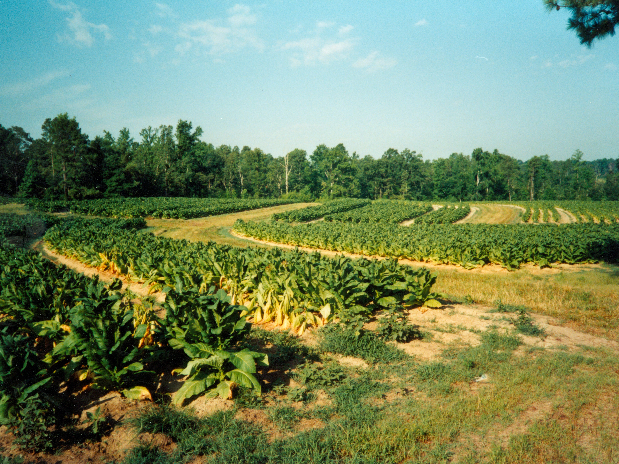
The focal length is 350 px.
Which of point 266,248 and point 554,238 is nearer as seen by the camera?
point 266,248

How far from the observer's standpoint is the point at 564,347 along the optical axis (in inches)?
223

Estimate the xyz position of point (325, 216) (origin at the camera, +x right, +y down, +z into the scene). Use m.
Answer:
(1.80, -1.74, 39.02)

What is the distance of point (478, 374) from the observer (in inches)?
189

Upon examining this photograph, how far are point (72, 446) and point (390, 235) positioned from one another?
19158mm

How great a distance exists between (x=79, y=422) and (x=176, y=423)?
111cm

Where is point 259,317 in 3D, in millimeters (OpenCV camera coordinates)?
(-1076, 1861, 7519)

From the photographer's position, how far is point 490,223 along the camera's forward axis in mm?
37356

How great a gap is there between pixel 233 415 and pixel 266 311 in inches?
141

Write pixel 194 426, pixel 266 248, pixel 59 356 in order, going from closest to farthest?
pixel 194 426
pixel 59 356
pixel 266 248

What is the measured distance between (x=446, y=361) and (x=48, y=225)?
101ft

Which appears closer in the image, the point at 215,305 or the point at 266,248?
the point at 215,305

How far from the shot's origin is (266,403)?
4300 millimetres

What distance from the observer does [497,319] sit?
6.98 meters

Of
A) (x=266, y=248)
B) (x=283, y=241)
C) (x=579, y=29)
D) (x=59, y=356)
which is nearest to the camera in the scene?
(x=59, y=356)

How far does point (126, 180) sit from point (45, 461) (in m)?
61.0

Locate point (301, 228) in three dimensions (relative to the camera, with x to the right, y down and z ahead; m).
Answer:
(-0.56, -0.21, 24.15)

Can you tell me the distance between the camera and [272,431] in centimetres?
375

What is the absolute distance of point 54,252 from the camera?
17737 millimetres

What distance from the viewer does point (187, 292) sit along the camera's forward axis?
17.1ft

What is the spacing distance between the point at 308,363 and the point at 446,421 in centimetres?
211

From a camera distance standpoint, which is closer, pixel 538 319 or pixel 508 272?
pixel 538 319

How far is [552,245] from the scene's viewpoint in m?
15.6
